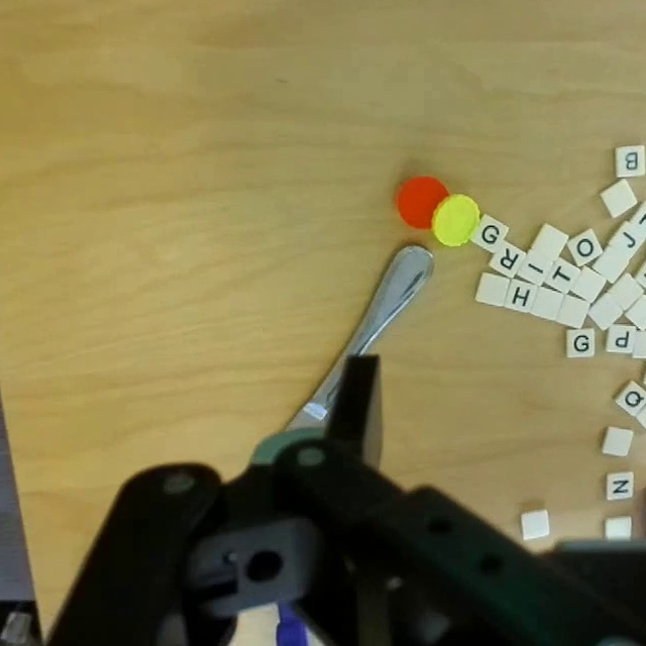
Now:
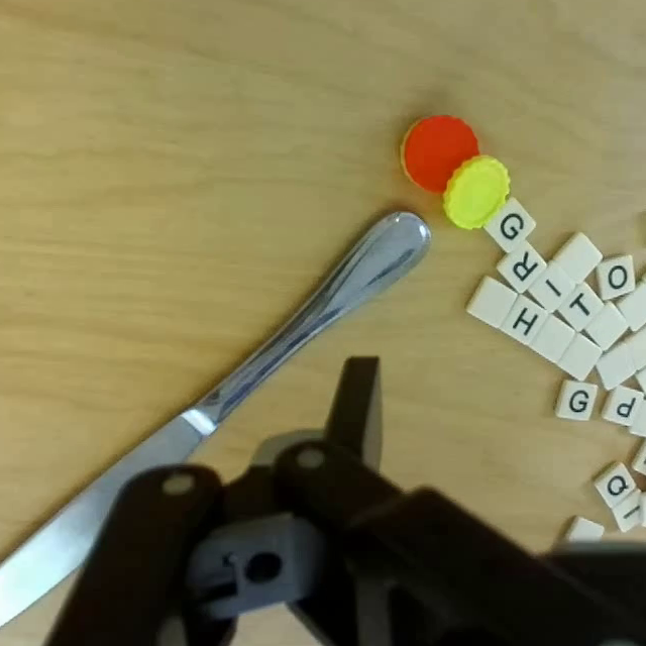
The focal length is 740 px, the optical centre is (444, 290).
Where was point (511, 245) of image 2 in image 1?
[494, 247]
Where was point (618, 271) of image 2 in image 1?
[584, 243]
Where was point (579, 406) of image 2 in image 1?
[583, 346]
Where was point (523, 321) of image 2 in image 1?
[519, 296]
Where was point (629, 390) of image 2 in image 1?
[621, 326]
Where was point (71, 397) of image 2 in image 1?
[237, 410]
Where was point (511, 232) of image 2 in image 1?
[491, 238]
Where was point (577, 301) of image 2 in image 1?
[558, 272]
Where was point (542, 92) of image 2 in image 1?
[486, 136]
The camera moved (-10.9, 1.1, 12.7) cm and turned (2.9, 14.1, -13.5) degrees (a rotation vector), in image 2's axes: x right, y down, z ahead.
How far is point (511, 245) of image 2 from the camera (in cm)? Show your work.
Match in image 1: (494, 247)
Lens distortion: small
Corrected for the turn = (494, 247) rotated by (-2.9, -14.1, 13.5) degrees = (317, 275)
Disparity in x = 317 − 511 = -194 px
Pixels from centre = 317 − 444 = -127 px
Depth = (focal length × move right − pixels from centre × move ahead) / disparity = (740 × (-10.9) − (-127) × 12.7) / (-194) = (-8066 − (-1612.9)) / (-194) = -6453.1 / (-194) = 33.3 cm
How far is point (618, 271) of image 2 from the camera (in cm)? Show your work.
Match in image 1: (584, 243)
Lens distortion: small
Corrected for the turn = (584, 243) rotated by (-2.9, -14.1, 13.5) degrees = (404, 293)
Disparity in x = 404 − 618 = -214 px
Pixels from centre = 404 − 444 = -40 px
Depth = (focal length × move right − pixels from centre × move ahead) / disparity = (740 × (-10.9) − (-40) × 12.7) / (-214) = (-8066 − (-508)) / (-214) = -7558 / (-214) = 35.3 cm
